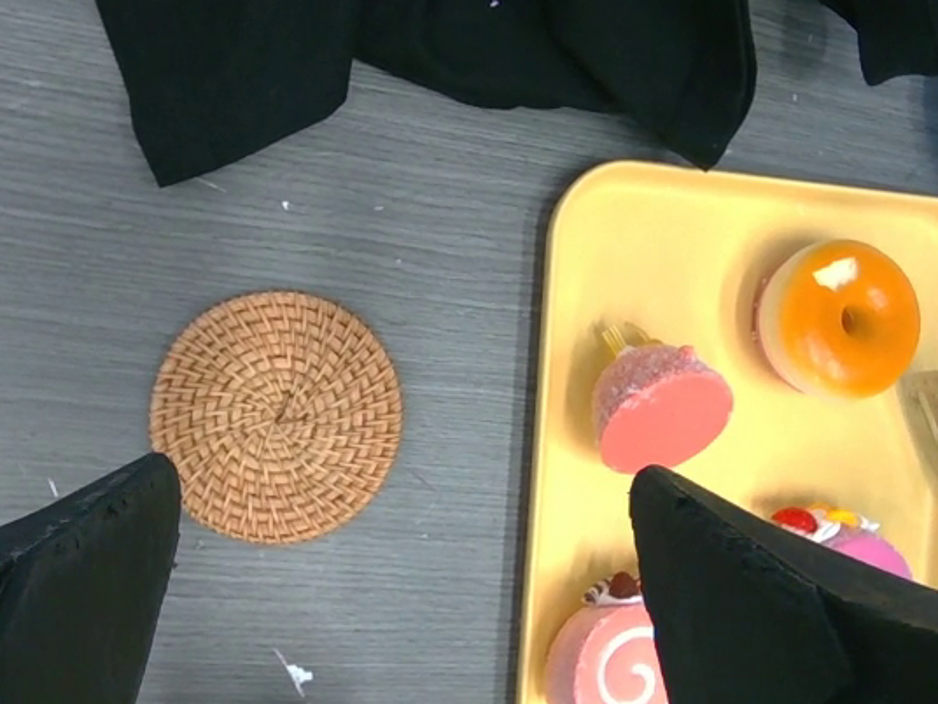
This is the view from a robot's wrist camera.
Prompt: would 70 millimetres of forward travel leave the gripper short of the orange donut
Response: yep

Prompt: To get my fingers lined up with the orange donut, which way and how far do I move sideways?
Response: right: 179 millimetres

